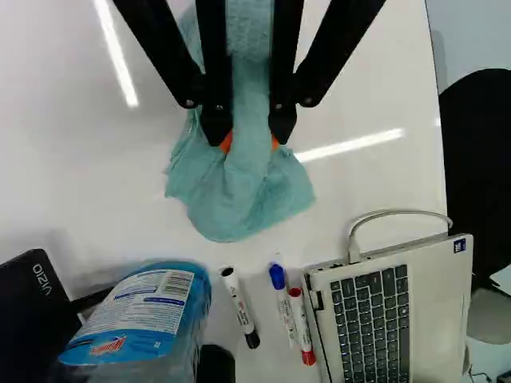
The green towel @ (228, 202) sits 14.9 cm from the camera.
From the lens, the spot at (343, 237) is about 24.6 cm away.
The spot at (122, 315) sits 16.2 cm from the camera.
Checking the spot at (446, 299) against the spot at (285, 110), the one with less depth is the spot at (285, 110).
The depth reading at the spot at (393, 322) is 25.9 cm.
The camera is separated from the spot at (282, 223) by 23.9 cm.
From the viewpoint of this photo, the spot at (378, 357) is 27.0 cm away.
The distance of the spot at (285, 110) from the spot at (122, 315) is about 21.2 cm.
